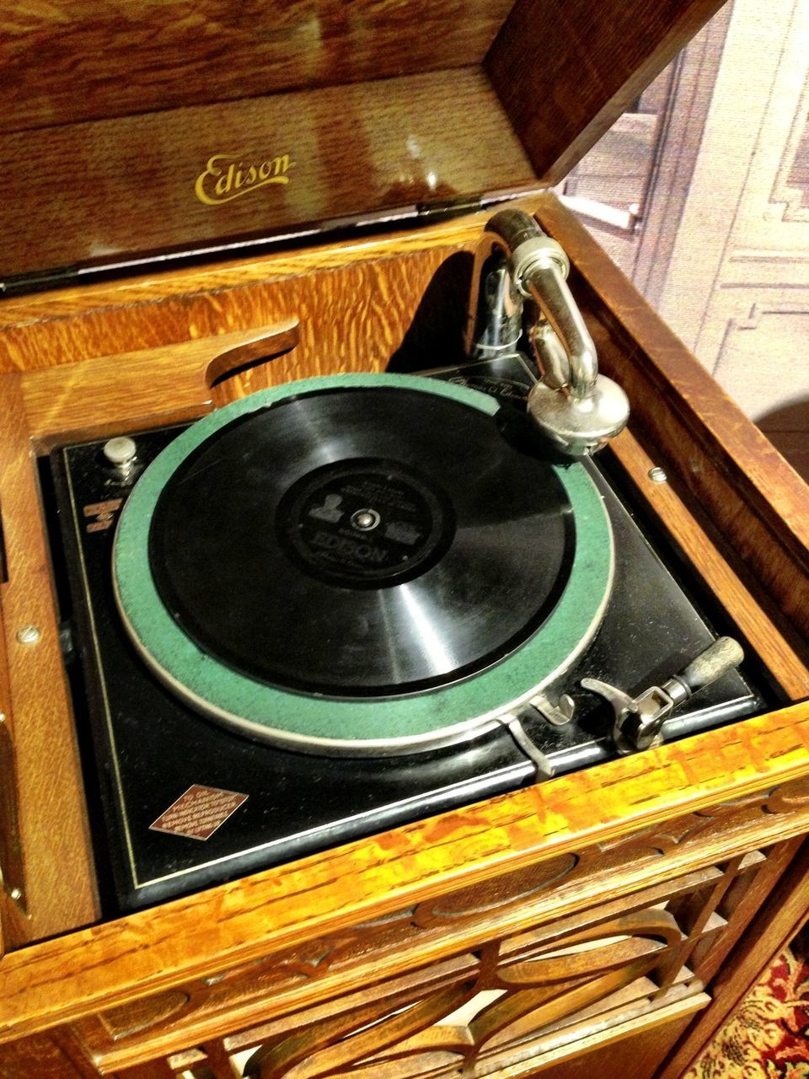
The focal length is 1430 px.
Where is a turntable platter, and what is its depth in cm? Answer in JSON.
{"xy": [359, 566], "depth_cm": 90.0}
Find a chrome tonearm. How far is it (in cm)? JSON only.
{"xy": [553, 339], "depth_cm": 93.6}
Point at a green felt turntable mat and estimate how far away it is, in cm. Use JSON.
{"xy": [342, 711], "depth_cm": 82.1}
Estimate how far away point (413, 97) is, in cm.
102.8
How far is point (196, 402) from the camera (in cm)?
103.3
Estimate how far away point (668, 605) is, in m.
0.904
